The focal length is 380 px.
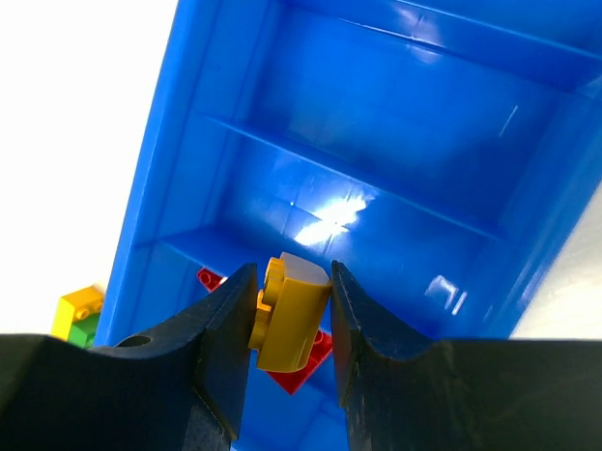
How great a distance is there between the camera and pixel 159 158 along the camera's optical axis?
0.205 metres

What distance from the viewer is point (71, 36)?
313 mm

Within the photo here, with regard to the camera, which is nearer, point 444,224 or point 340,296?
point 340,296

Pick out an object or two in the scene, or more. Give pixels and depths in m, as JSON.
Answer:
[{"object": "yellow brick", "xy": [292, 317], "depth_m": 0.124}, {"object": "red brick", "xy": [294, 380], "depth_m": 0.251}]

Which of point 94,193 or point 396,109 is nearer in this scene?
point 396,109

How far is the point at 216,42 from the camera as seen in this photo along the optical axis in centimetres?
20.4

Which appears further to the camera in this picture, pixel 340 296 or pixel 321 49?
pixel 321 49

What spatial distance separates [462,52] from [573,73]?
56 mm

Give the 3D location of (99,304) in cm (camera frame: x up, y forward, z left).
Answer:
(-7.0, 33.7, 17.9)

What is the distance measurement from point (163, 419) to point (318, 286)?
0.071 meters

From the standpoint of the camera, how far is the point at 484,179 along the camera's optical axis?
0.220 metres

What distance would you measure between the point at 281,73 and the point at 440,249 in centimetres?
15.4

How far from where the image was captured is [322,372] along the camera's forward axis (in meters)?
0.276

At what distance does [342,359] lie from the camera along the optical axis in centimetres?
9.3

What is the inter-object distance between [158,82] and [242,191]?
0.101 m

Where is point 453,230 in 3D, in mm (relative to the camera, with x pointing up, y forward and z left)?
(-3, 229, -93)

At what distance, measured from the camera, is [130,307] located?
0.782 ft

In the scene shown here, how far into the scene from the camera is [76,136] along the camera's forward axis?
0.327 meters
